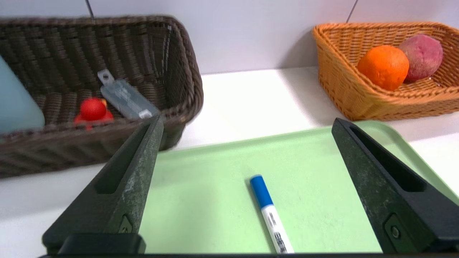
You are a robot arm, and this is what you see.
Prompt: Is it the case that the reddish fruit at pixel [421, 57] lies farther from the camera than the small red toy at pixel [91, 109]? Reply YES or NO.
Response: YES.

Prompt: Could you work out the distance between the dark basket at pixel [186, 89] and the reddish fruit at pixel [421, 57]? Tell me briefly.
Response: Somewhere around 403 millimeters.

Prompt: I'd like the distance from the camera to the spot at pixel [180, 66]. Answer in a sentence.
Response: The camera is 288 millimeters from the spot at pixel [180, 66].

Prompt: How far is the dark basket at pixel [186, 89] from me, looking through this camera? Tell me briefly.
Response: 253 millimeters from the camera.

